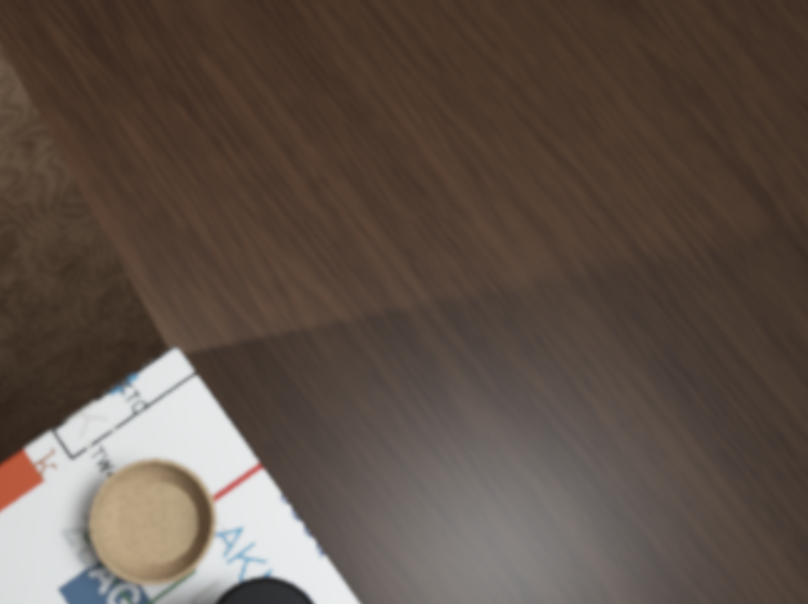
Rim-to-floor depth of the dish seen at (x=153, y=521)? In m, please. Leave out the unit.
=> 0.023
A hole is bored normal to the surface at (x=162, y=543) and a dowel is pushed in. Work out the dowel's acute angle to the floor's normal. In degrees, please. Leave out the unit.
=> 0
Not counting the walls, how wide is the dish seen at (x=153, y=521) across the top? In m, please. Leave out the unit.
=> 0.082
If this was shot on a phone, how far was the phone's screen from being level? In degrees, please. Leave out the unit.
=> 16
